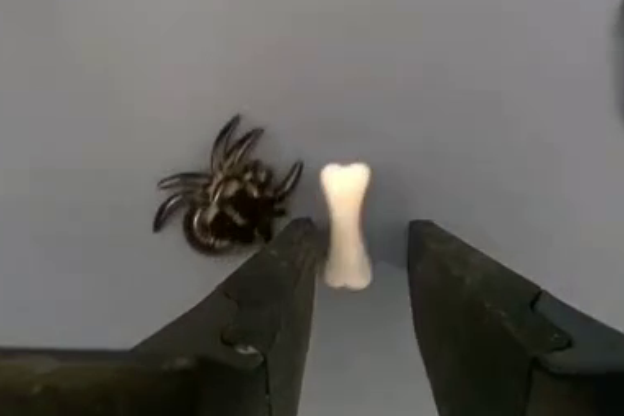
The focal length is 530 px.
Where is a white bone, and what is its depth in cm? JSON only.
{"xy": [344, 179], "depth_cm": 10.8}
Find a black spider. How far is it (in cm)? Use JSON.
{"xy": [231, 198], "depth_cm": 10.7}
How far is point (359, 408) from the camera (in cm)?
11.2
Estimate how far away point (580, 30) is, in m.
0.11
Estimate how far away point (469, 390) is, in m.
0.07
